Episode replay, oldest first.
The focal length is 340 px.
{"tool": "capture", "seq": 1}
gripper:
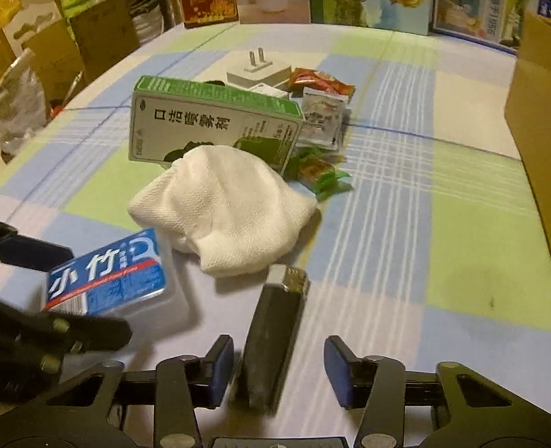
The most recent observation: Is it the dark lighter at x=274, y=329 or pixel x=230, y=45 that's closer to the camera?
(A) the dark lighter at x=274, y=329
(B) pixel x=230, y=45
(A)

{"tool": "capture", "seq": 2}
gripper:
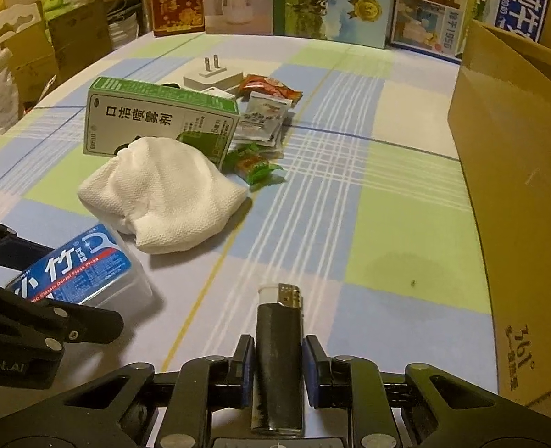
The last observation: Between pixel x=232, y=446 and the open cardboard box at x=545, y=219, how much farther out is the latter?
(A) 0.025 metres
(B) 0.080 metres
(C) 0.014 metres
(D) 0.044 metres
(B)

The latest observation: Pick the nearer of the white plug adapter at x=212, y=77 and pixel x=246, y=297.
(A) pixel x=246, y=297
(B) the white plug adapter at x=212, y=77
(A)

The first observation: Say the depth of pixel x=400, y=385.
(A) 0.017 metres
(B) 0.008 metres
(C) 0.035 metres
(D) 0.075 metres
(D)

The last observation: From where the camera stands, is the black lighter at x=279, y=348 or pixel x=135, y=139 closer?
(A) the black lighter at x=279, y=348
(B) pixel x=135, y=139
(A)

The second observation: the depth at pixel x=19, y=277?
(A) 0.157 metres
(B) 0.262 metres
(A)

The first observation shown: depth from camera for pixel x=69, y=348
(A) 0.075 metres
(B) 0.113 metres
(B)

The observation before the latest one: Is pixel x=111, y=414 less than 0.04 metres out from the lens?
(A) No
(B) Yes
(A)

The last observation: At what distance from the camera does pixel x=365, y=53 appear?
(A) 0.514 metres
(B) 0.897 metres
(A)

